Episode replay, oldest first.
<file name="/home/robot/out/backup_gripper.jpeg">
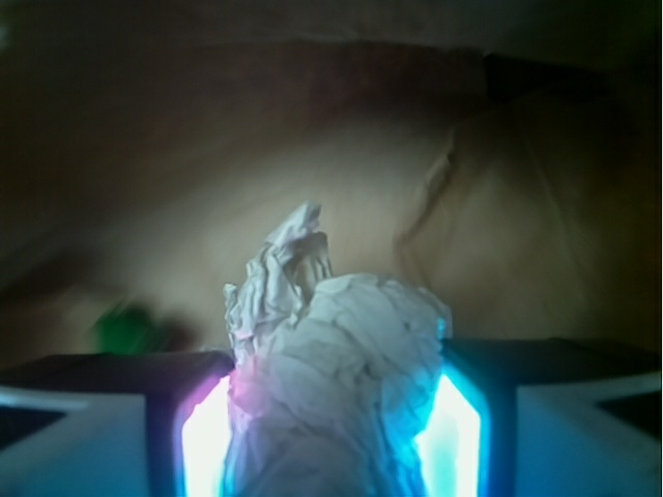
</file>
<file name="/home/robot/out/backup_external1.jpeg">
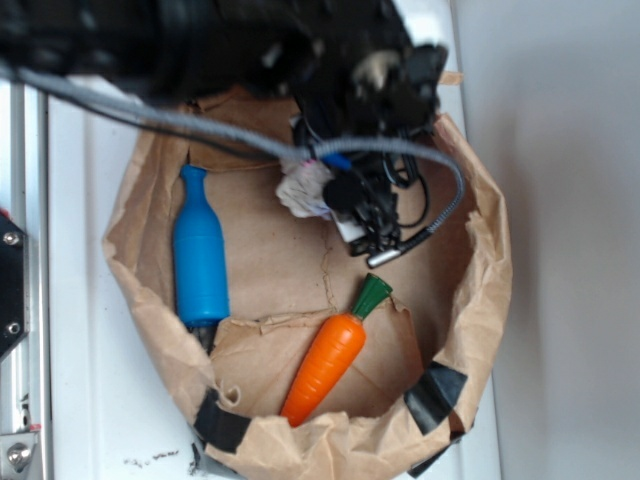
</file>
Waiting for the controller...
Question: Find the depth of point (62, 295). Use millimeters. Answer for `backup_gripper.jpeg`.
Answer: 137

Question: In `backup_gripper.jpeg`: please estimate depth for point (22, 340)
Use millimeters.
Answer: 141

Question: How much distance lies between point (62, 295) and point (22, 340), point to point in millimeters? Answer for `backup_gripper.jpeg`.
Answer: 32

